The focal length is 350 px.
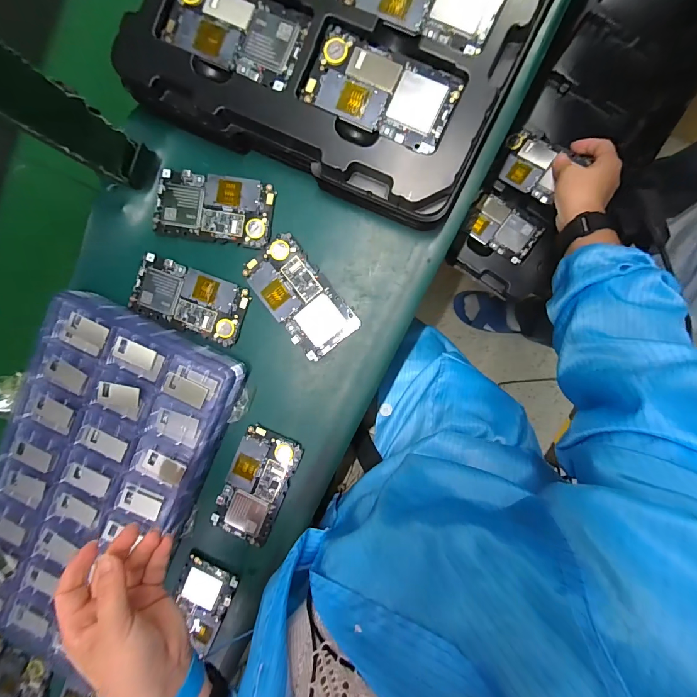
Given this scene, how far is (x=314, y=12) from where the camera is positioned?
29.4cm

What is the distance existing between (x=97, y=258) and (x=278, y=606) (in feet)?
1.27

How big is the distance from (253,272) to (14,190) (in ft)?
0.99

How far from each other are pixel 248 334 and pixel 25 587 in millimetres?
374

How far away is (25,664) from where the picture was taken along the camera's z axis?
434 mm

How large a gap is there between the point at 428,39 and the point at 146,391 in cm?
41.3

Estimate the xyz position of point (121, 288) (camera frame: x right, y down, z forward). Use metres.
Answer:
(-0.250, -0.066, 0.385)

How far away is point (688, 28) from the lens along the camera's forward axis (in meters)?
0.45

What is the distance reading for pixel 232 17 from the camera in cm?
30.7

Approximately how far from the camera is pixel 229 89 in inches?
12.11

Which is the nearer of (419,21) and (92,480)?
(419,21)

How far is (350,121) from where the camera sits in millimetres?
301

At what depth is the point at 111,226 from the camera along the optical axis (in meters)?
0.37

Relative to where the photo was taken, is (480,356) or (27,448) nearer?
(27,448)

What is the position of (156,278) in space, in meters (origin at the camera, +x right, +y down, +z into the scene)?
(-0.207, -0.075, 0.377)

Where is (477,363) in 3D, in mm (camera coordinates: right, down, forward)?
(406, 46, 1097)

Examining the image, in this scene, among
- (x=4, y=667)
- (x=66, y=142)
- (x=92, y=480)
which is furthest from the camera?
(x=4, y=667)

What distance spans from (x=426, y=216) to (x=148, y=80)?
27.6cm

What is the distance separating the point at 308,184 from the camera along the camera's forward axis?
0.36 metres

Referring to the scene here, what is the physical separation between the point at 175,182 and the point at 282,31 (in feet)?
0.56

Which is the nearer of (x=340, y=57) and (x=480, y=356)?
(x=340, y=57)

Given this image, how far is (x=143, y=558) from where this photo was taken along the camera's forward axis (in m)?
0.30

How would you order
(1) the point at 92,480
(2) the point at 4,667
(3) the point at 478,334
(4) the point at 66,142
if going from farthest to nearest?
(3) the point at 478,334, (2) the point at 4,667, (1) the point at 92,480, (4) the point at 66,142
